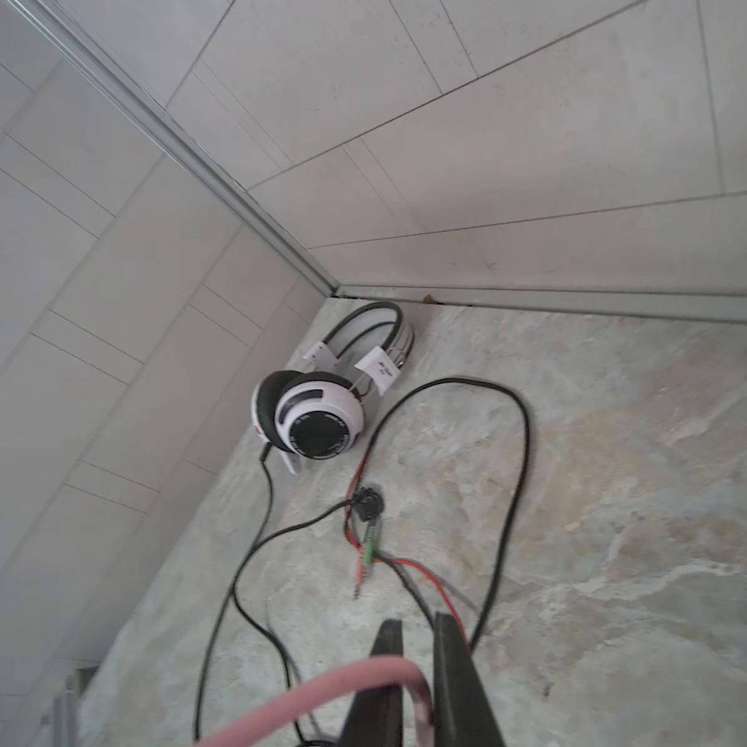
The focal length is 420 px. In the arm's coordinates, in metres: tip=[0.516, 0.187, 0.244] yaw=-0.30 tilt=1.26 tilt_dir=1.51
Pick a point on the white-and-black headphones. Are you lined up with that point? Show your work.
White-and-black headphones: at (308, 408)
Where the gripper would land if lowered straight down: (645, 728)
Error right in the image ≈ -0.231 m
Error up in the image ≈ 0.265 m
Image right, in the arm's axes = (cos(yaw), sin(yaw)) = (cos(-0.30), sin(-0.30)) = (0.955, -0.296)
Image up, in the arm's axes = (-sin(yaw), cos(yaw)) = (0.296, 0.955)
Move = error right × image right + error up × image up = -0.231 × (0.955, -0.296) + 0.265 × (0.296, 0.955) = (-0.142, 0.321) m
Goal = tip + move = (0.516, 0.187) + (-0.142, 0.321) = (0.374, 0.508) m
Length of the move = √((-0.142)² + 0.321²) = 0.351 m
Lined up (within 0.02 m)? 0.351 ≥ 0.02, so no
